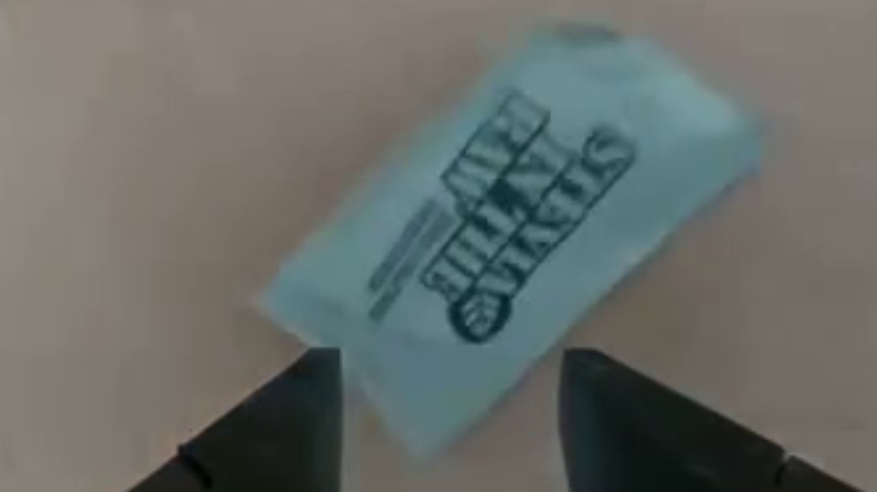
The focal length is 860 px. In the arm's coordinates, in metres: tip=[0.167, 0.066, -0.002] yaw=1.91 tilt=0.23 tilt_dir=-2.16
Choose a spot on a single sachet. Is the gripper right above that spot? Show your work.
Single sachet: pixel (517, 232)
Where the gripper would land: (453, 350)
Offset right in the image: about 0.008 m
Offset up in the image: about 0.017 m
Image right, in the arm's axes = (cos(yaw), sin(yaw)) = (cos(1.91), sin(1.91)) = (-0.333, 0.943)
Image up, in the arm's axes = (-sin(yaw), cos(yaw)) = (-0.943, -0.333)
Move = offset right * image right + offset up * image up = 0.008 * (-0.333, 0.943) + 0.017 * (-0.943, -0.333) = (-0.019, 0.002) m
New position = tip + move = (0.167, 0.066) + (-0.019, 0.002) = (0.148, 0.068) m
Length of the move = sqrt((-0.019)^2 + 0.002^2) = 0.019 m
Lined up (within 0.02 m)? 0.019 < 0.02, so yes
